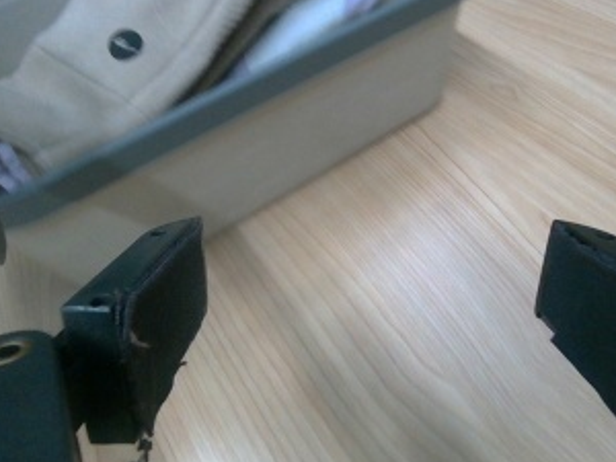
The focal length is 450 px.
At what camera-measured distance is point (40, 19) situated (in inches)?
11.13

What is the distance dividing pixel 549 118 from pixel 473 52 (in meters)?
0.08

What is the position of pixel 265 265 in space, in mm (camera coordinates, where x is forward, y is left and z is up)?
(232, 21, -18)

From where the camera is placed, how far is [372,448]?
17.8cm

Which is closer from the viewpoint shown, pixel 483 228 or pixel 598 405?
pixel 598 405

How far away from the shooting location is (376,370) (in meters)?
0.19

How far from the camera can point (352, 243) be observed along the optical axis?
231mm

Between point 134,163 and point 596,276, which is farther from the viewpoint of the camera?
point 134,163

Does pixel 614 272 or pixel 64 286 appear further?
pixel 64 286

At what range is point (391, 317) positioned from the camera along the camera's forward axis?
0.21 m

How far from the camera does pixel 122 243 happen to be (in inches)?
8.14

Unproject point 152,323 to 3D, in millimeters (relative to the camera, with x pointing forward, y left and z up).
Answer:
(73, 25, -15)

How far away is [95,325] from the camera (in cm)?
6.4

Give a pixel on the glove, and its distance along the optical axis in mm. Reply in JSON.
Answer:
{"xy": [87, 50], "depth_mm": 223}

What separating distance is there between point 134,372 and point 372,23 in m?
0.17

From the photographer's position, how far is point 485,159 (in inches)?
9.76

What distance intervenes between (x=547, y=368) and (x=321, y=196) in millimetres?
138

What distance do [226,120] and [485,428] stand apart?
162 mm
